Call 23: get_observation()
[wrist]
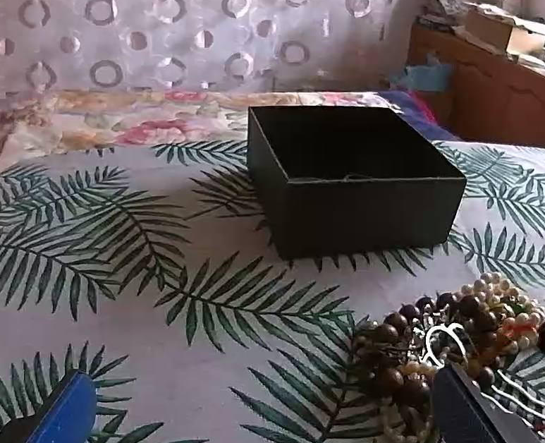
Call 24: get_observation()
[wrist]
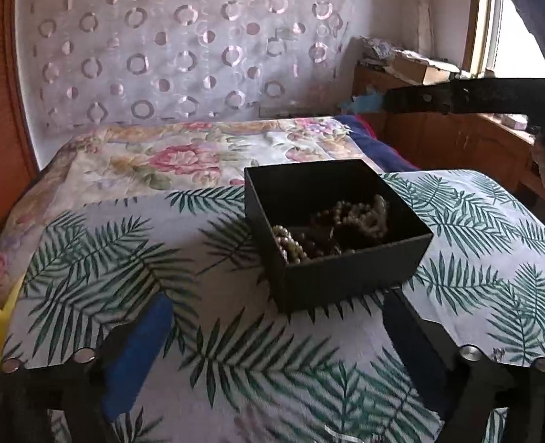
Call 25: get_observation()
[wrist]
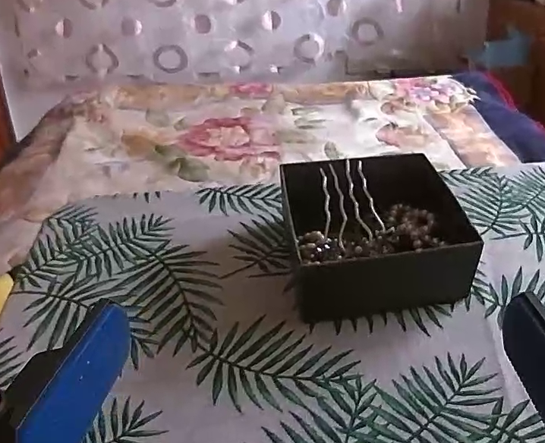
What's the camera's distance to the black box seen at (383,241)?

About 13.6 inches

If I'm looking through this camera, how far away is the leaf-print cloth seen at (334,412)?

About 10.5 inches

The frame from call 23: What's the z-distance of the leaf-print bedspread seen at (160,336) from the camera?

About 8.6 inches

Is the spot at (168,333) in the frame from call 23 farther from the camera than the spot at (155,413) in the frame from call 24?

Yes

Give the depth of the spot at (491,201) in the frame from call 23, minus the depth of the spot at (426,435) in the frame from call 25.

4.8 inches

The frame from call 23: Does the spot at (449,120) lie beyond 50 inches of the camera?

Yes

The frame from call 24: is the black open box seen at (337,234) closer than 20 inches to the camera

Yes

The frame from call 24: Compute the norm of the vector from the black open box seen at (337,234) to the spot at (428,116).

About 63.5 inches

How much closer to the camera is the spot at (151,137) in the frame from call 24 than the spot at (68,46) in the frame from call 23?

24.8 inches

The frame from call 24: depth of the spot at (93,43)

About 54.5 inches

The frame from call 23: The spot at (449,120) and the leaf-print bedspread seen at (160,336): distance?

About 80.3 inches

